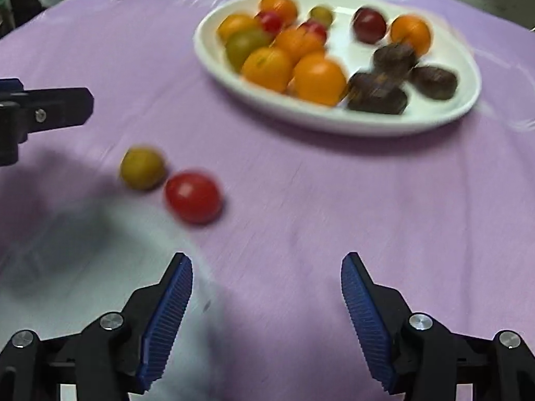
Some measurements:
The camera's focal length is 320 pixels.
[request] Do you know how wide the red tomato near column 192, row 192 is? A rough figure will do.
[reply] 3cm, roughly.
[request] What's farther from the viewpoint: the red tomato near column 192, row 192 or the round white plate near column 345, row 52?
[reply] The round white plate is deeper.
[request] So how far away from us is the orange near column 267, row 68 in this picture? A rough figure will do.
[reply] I'd say 20cm.
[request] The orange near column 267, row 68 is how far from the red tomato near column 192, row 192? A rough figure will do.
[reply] I get 10cm.
